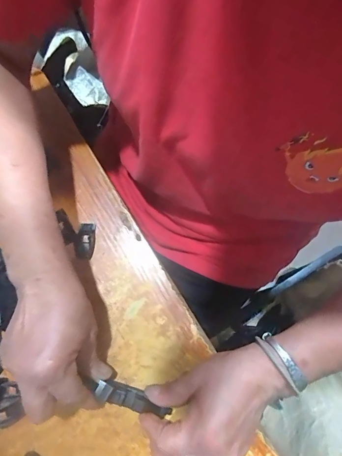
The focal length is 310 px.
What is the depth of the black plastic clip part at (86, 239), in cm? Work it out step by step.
Edges: (87, 223), (82, 259)
Real size: about 4.3 cm
Size in pixels = sqrt((87 - 82)^2 + (259 - 223)^2) = 36 px
Distance from the camera = focal length * real size / size in pixels = 310 * 4.3 / 36 = 37.0 cm
